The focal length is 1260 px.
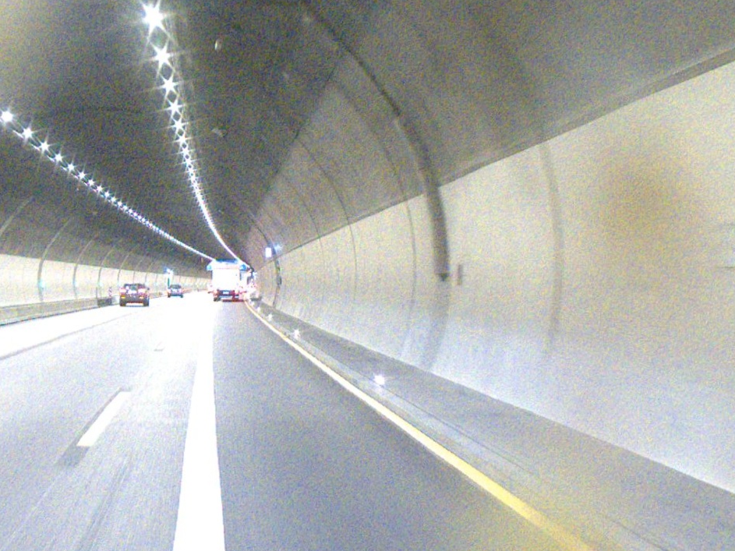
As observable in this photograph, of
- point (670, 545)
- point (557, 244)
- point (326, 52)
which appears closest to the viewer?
point (670, 545)

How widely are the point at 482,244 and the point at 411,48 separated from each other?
291 centimetres

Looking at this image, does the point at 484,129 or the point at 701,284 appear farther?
the point at 484,129

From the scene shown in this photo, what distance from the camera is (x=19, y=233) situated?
74.3 meters

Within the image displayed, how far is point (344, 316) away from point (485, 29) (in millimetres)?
21734

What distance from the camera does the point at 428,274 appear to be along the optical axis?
76.7 ft

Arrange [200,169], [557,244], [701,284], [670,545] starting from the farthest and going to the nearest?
[200,169] → [557,244] → [701,284] → [670,545]

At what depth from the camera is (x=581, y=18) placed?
12084mm

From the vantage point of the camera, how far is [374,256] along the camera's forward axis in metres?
30.6

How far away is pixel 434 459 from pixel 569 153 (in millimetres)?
4105

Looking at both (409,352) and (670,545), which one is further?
(409,352)

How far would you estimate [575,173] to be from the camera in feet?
45.9

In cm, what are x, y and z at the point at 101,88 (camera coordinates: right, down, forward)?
(-952, -640, 4453)

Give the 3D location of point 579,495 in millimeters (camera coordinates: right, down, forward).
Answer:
(1486, 1483, 9111)

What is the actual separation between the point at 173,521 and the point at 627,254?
6035 millimetres

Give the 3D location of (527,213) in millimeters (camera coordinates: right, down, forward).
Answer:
(1989, -734, 16133)

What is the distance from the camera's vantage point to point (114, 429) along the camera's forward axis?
1320cm

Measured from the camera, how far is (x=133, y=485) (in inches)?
382

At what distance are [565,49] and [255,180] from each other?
42198 mm

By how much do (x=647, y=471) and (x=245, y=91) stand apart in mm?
25522

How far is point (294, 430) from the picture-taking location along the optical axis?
13.5m

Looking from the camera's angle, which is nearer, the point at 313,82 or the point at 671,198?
the point at 671,198

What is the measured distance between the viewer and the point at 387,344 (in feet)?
87.2
